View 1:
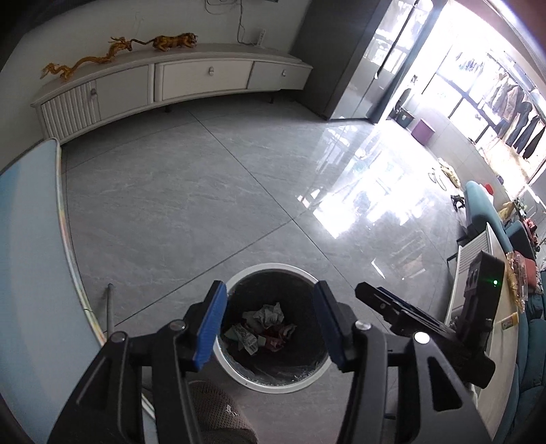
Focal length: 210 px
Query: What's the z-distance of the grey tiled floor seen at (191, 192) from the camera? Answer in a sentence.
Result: The picture puts the grey tiled floor seen at (191, 192) at a depth of 76.8 centimeters.
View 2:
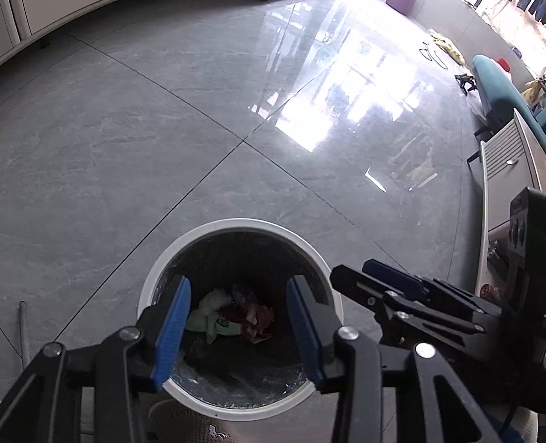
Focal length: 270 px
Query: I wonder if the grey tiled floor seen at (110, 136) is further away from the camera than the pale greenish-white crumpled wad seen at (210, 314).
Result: Yep
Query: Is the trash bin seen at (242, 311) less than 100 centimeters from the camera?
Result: Yep
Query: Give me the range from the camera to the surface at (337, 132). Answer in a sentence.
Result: Relative to the camera, the surface at (337, 132) sits at a depth of 86.8 centimeters.
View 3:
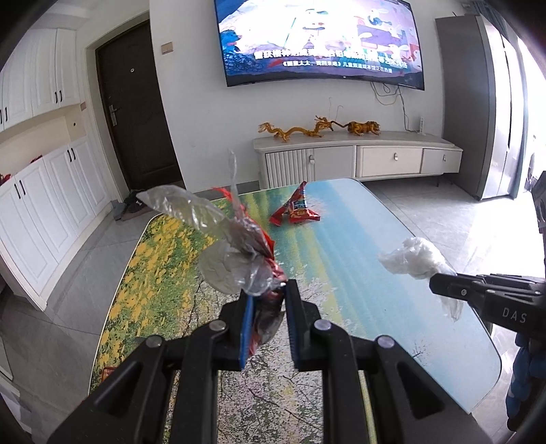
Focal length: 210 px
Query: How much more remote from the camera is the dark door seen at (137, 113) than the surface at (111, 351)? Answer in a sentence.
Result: The dark door seen at (137, 113) is more remote from the camera than the surface at (111, 351) by 139.0 centimeters.
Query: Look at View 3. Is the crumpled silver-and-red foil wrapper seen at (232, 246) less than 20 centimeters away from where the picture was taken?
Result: Yep
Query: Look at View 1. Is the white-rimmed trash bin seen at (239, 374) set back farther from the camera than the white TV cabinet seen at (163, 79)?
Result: Nope
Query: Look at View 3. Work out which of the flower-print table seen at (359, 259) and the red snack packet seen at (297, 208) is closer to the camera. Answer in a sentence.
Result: Between the flower-print table seen at (359, 259) and the red snack packet seen at (297, 208), the one that comes first in depth is the flower-print table.
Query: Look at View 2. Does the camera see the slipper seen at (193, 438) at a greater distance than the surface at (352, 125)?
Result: Nope
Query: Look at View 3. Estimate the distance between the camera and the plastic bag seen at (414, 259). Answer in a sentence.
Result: The camera is separated from the plastic bag seen at (414, 259) by 13.9 centimeters.
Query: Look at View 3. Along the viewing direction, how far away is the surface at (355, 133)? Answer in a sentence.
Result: From where the picture was taken, the surface at (355, 133) is about 125.0 centimeters away.
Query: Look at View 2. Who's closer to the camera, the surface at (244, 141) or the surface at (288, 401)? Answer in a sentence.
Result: Looking at the surface at (244, 141) and the surface at (288, 401), the camera sits closer to the surface at (288, 401).
